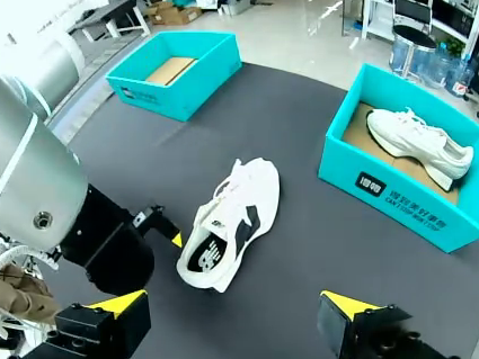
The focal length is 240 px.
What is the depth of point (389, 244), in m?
0.409
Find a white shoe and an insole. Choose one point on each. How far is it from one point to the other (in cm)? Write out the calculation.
White shoe: pixel (241, 211), depth ≈ 42.3 cm
Insole: pixel (209, 253), depth ≈ 43.8 cm
Gap in the image plane ≈ 10.1 cm
Depth gap = 43.8 - 42.3 = 1.5 cm
Total distance = sqrt(gap in the image plane^2 + depth gap^2) = sqrt(10.1^2 + 1.5^2) = 10.2 cm
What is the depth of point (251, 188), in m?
0.448
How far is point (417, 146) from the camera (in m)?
0.402
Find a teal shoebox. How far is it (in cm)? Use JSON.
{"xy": [176, 100], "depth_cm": 56.5}
